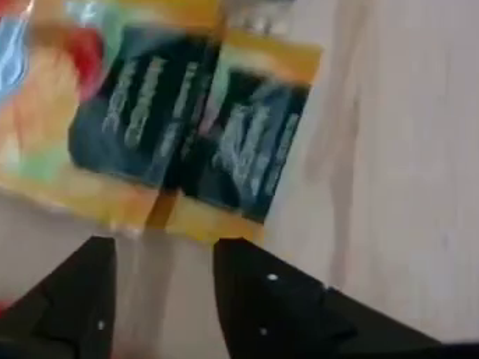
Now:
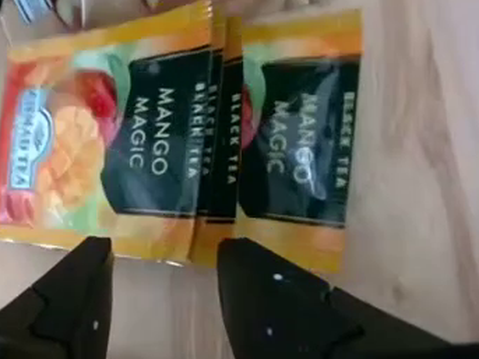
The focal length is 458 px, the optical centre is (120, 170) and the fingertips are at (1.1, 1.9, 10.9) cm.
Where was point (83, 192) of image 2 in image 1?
[45, 140]
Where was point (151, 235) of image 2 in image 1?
[109, 197]
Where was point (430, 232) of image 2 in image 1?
[321, 243]
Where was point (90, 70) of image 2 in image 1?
[79, 19]
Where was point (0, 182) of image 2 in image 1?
out of view
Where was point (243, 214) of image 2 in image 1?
[182, 192]
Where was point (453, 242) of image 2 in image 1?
[334, 254]
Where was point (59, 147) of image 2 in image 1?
[29, 88]
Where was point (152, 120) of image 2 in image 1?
[137, 87]
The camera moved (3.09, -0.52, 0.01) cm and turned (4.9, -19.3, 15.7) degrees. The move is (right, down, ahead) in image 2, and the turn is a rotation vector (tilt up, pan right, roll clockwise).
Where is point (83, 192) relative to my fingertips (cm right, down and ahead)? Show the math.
In image 1: (45, 140)
Lens distortion: small
Without the rotation = (45, 140) rotated by (-4.9, 19.3, -15.7) degrees = (199, 179)
Disparity in x = 199 − 83 = 116 px
Pixels from centre = 199 − 120 = 79 px
Depth = (focal length × move right − pixels from centre × move ahead) ÷ disparity = (458 × 3.09 − 79 × 0.01) ÷ 116 = (1415.22 − 0.79) ÷ 116 = 1414.43 ÷ 116 = 12.2 cm
Right of the camera = (x − centre x) × depth ÷ focal length = (83 − 120) × 12.2 ÷ 458 = -1.0 cm
Down from the camera = (y − centre y) × depth ÷ focal length = (192 − 170) × 12.2 ÷ 458 = 0.6 cm
From the fingertips = (right, down, depth) − fingertips = (-1.0, 0.6, 12.2) − (1.1, 1.9, 10.9) = (-2.1, -1.3, 1.3) cm
Would closing now pinch that exact spot? no
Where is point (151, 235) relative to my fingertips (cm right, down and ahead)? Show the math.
In image 1: (109, 197)
Lens distortion: small
Without the rotation = (109, 197) rotated by (-4.9, 19.3, -15.7) degrees = (281, 219)
Disparity in x = 281 − 151 = 130 px
Pixels from centre = 281 − 120 = 161 px
Depth = (focal length × move right − pixels from centre × move ahead) ÷ disparity = (458 × 3.09 − 161 × 0.01) ÷ 130 = (1415.22 − 1.61) ÷ 130 = 1413.61 ÷ 130 = 10.9 cm
Right of the camera = (x − centre x) × depth ÷ focal length = (151 − 120) × 10.9 ÷ 458 = 0.7 cm
Down from the camera = (y − centre y) × depth ÷ focal length = (235 − 170) × 10.9 ÷ 458 = 1.5 cm
From the fingertips = (right, down, depth) − fingertips = (0.7, 1.5, 10.9) − (1.1, 1.9, 10.9) = (-0.4, -0.4, 0.0) cm
Would closing now pinch that exact spot? yes
